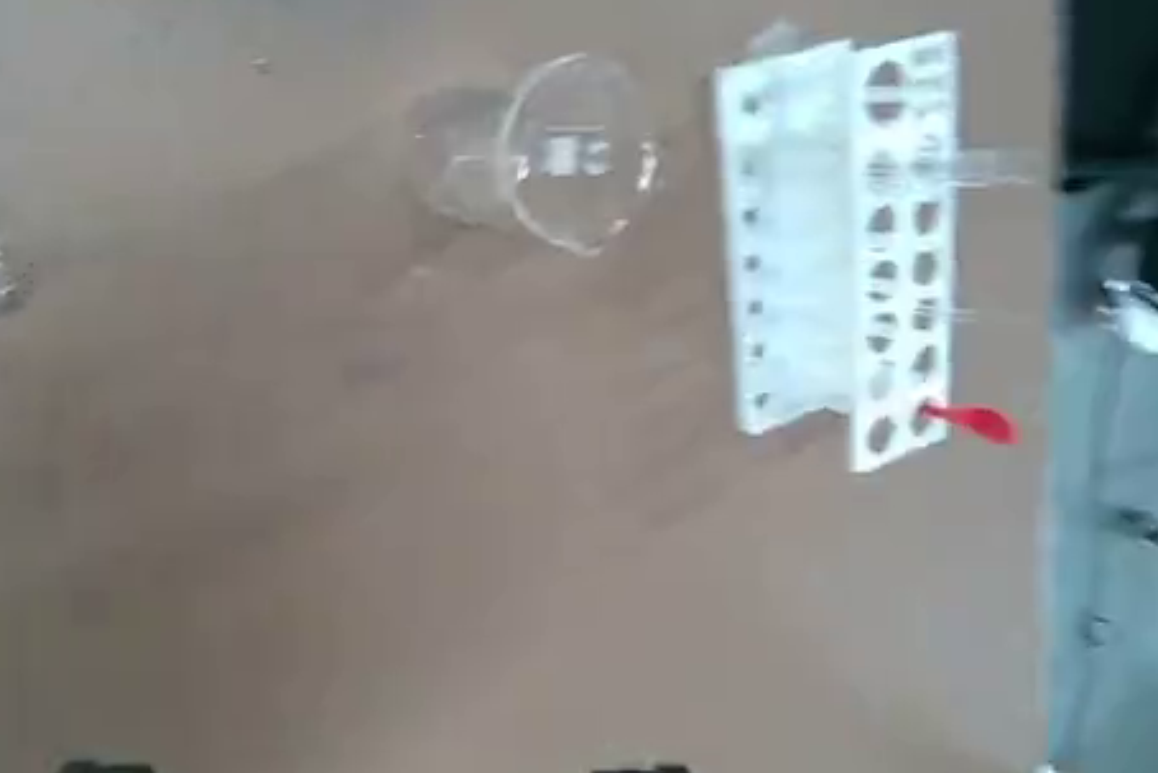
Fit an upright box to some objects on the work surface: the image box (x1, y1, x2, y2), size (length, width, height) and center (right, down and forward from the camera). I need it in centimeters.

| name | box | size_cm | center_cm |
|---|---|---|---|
| clear plastic cup | [411, 54, 658, 255] | [8.0, 7.5, 10.1] | [-2.7, -10.7, 46.5] |
| white test tube rack | [714, 33, 962, 472] | [21.8, 8.8, 10.0] | [14.7, -7.5, 59.5] |

